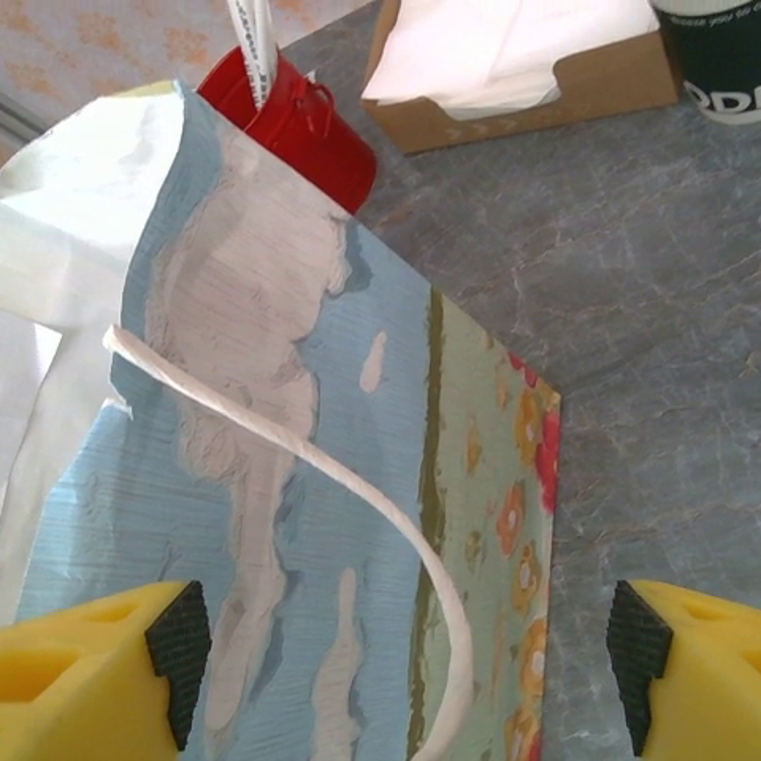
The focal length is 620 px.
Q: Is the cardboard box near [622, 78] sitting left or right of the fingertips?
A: I'd say right.
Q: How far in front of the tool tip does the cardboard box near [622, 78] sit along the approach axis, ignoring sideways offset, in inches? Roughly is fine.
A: Around 13 in forward.
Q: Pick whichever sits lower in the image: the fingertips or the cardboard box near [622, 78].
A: The fingertips are lower in the image.
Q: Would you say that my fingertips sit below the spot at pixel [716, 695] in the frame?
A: No.
